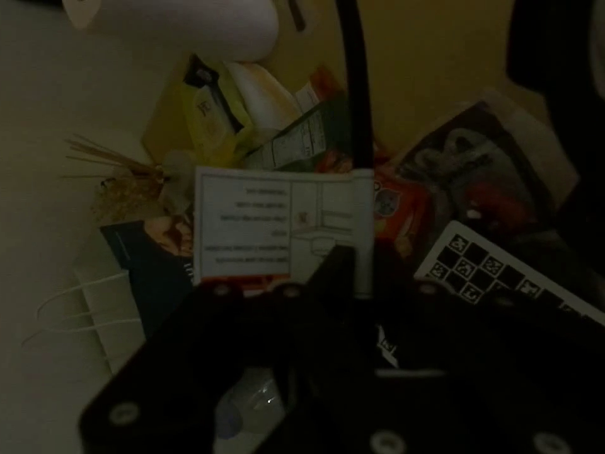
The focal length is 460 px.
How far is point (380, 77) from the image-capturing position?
0.592 meters

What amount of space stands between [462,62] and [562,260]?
235 mm

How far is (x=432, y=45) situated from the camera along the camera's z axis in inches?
21.43

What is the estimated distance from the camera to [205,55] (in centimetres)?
66.0

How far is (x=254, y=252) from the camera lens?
167mm

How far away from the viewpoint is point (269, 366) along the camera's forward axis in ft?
0.403

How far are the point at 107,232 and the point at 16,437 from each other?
24.7 centimetres

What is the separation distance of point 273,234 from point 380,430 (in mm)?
104

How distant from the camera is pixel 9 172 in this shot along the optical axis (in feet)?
2.171

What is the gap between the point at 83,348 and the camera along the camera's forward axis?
58.5 centimetres

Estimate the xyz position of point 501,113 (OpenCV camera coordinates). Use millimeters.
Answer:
(204, -116, 489)

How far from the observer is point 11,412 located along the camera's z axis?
50.1cm

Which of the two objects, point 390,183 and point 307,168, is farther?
point 307,168

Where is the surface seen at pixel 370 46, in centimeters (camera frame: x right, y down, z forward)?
(8.6, -22.9, 59.5)

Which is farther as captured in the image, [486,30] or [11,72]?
[11,72]

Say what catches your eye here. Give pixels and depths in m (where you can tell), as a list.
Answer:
- cable [355, 75]
- white printed label [273, 221]: 0.169 m

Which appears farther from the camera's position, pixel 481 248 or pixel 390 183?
pixel 390 183

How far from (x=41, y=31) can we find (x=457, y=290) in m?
0.927
